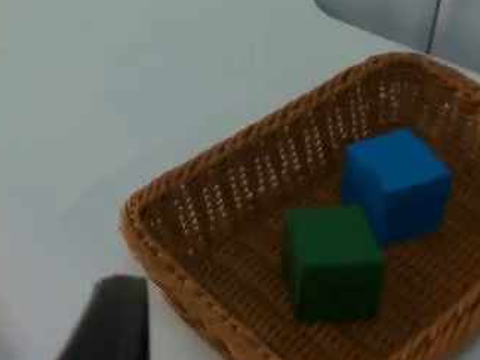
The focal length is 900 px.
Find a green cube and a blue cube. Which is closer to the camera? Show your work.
Green cube: at (334, 262), depth: about 53.0 cm
Blue cube: at (393, 177), depth: about 58.8 cm
Compare the depths: 53.0 < 58.8
Closer to the camera: green cube
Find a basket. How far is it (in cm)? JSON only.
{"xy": [202, 228], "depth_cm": 60.7}
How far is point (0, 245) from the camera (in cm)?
63.1
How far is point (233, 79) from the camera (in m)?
0.78
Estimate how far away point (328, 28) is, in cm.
83.7
